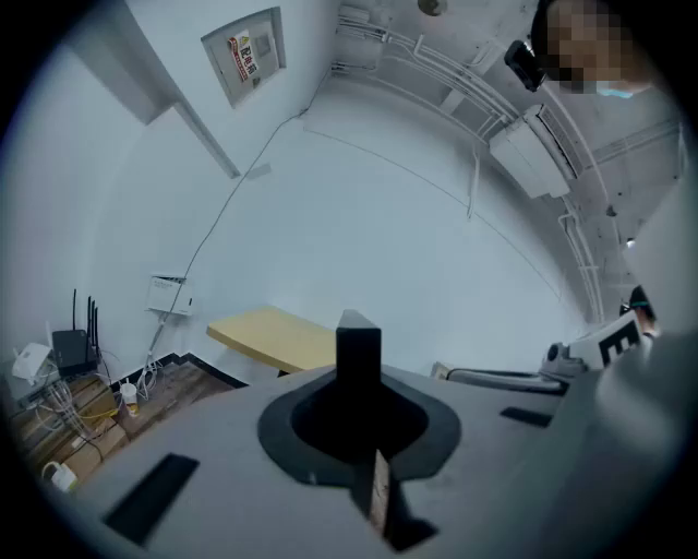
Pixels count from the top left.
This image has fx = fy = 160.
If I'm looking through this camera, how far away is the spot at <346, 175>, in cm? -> 110.6 cm.
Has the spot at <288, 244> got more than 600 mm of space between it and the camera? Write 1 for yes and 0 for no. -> 1
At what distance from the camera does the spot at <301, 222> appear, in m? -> 1.054 m.
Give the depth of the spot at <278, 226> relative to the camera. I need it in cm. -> 103.0 cm.
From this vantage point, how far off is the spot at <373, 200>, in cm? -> 113.1 cm.
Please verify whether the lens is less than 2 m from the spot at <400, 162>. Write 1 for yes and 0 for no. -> 1
